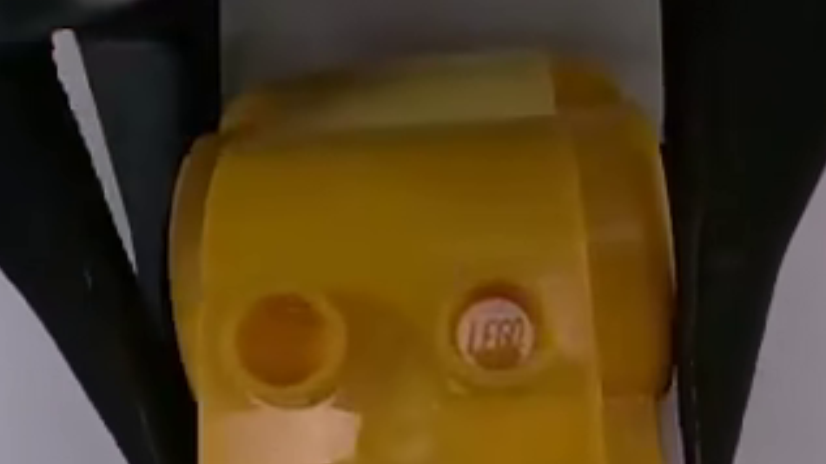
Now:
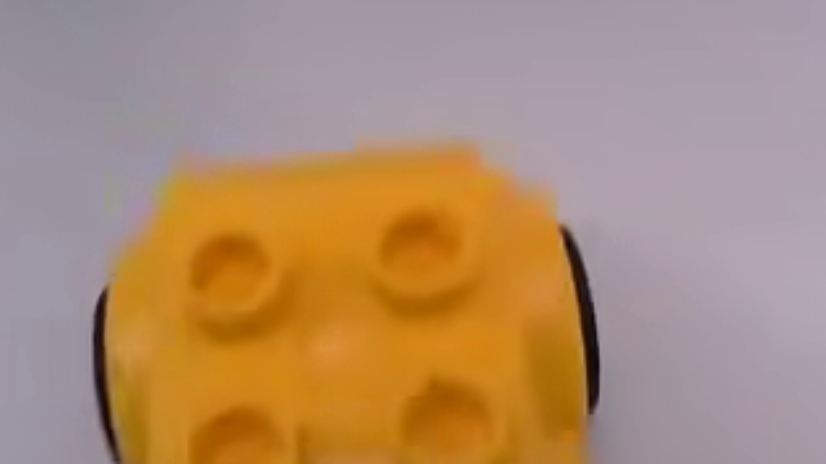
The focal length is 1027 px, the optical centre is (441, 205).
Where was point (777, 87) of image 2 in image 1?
out of view
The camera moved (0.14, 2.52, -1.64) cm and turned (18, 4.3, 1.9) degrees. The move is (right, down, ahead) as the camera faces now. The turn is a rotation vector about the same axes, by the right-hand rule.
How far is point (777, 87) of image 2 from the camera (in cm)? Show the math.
Same point in image 1: out of view, so can't triangulate
Estimated depth: about 17.9 cm
